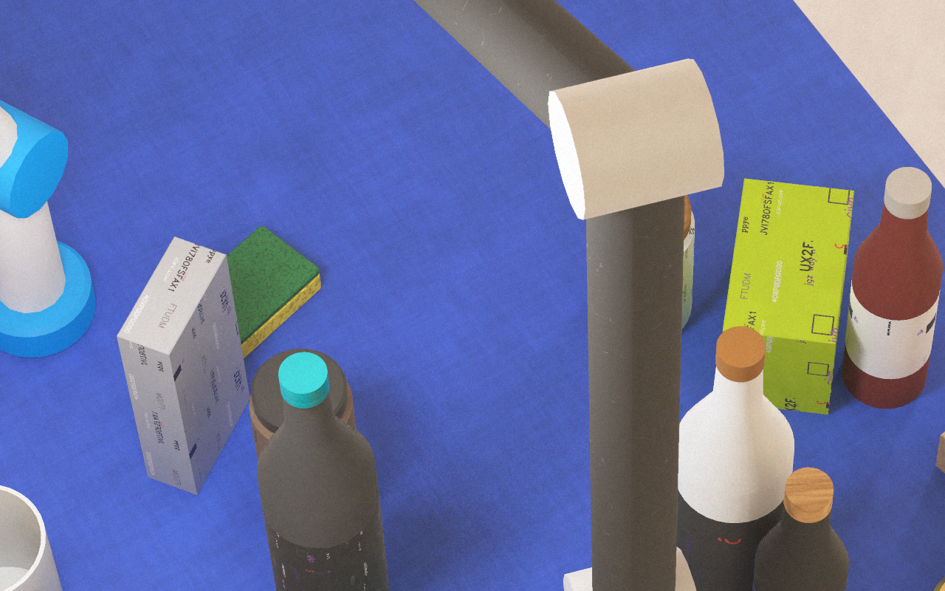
(1) I'd like the distance from the camera to the box at (184, 365).
a. 4.76 m
b. 1.56 m
c. 3.28 m
d. 2.26 m
Solution: d
(2) Can you tell how far the bottle at (732, 467) is from the camera?
a. 2.14 m
b. 3.97 m
Solution: a
(3) Tell me if the point at (853, 219) is beyond 5 m from the camera.
a. No
b. Yes
Solution: a
(4) The point at (648, 546) is how far from the box at (184, 365)?
a. 0.63 m
b. 1.04 m
c. 1.71 m
d. 0.38 m
Solution: d
(5) What is the direct line distance between the bottle at (732, 467) and the point at (853, 219)?
a. 0.40 m
b. 0.20 m
c. 0.82 m
Solution: a
(6) From the camera, how far is the point at (261, 284)?
a. 2.45 m
b. 1.18 m
c. 0.57 m
d. 5.07 m
Solution: a
